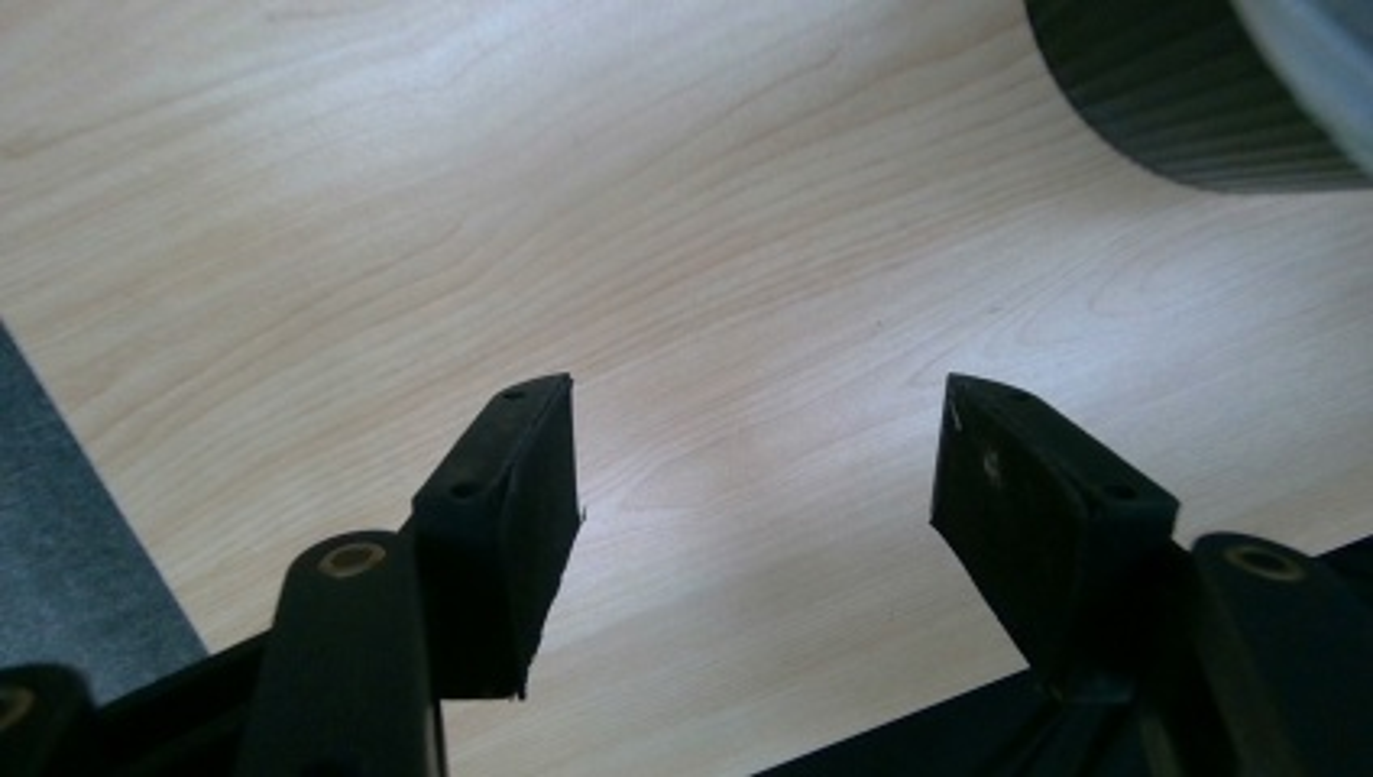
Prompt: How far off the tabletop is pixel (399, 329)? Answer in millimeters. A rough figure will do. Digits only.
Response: 0

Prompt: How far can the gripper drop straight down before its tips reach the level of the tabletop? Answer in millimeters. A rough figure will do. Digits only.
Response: 171

